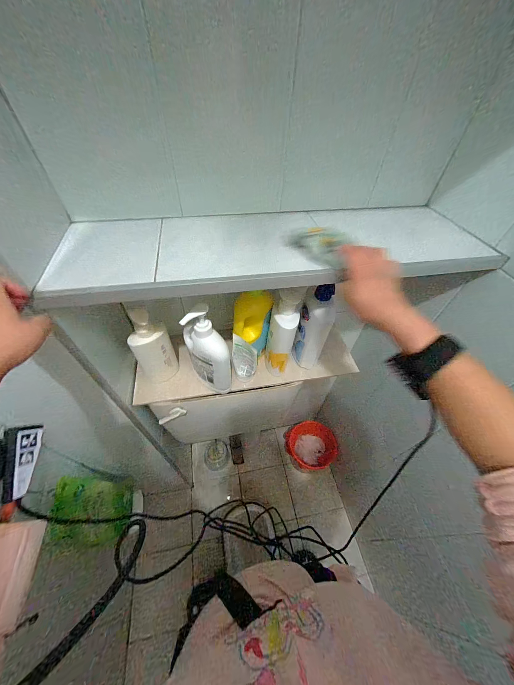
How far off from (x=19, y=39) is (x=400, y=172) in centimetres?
71.2

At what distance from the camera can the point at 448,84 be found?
1.471 ft

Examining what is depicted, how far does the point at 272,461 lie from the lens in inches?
54.22

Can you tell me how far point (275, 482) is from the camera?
52.67 inches

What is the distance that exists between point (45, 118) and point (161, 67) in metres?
0.244

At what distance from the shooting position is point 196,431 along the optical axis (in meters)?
1.372

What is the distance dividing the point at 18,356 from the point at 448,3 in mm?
803

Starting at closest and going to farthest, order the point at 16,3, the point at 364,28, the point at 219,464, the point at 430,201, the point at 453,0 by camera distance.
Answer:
the point at 16,3 < the point at 453,0 < the point at 364,28 < the point at 430,201 < the point at 219,464

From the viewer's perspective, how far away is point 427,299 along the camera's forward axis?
0.586m

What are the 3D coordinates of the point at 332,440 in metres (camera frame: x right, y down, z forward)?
(0.400, 0.518, 1.288)

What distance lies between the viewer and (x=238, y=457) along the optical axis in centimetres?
138.2

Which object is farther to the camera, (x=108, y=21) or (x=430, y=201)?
(x=430, y=201)

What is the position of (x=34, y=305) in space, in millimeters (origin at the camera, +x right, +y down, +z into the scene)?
(-294, -49, 323)

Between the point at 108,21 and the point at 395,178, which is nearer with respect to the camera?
the point at 108,21

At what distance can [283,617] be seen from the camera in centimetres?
25.2

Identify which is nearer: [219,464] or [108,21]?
[108,21]

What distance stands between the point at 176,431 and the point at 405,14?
1567mm

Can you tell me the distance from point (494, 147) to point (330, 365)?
1.780ft

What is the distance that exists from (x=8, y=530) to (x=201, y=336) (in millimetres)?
471

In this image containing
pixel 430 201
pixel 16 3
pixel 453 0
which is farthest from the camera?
pixel 430 201

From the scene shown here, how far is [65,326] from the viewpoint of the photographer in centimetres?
37.7

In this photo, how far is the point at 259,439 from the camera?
1405 mm

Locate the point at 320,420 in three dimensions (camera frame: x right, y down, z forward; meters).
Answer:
(0.347, 0.424, 1.329)
